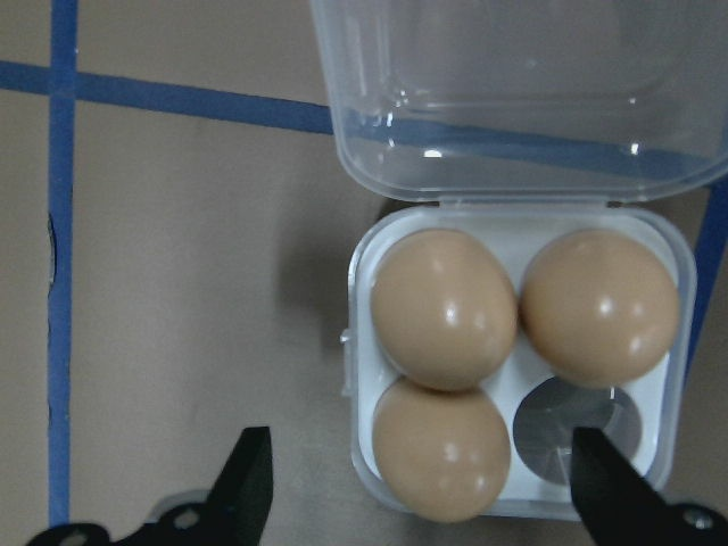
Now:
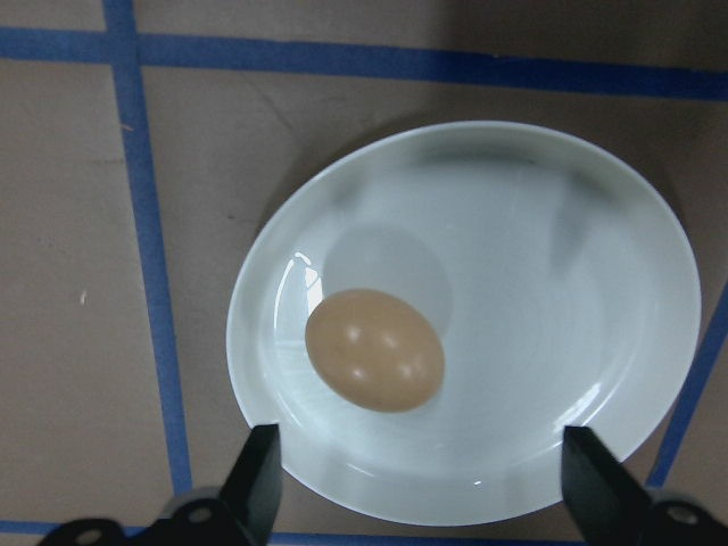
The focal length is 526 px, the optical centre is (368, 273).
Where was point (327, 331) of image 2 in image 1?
out of view
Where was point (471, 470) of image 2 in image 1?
out of view
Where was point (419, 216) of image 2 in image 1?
out of view
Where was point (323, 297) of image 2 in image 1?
out of view
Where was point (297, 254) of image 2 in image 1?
out of view
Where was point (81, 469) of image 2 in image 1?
out of view
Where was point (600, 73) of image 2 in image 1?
out of view
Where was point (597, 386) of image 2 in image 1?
out of view
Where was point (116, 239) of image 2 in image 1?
out of view
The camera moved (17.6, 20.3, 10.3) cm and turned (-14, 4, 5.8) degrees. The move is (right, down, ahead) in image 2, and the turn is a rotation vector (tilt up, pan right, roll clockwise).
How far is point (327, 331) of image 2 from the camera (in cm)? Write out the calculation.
In image 1: out of view, so can't triangulate
Depth ≈ 20.9 cm
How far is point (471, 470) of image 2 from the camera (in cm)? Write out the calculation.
In image 1: out of view, so can't triangulate
Depth ≈ 25.3 cm
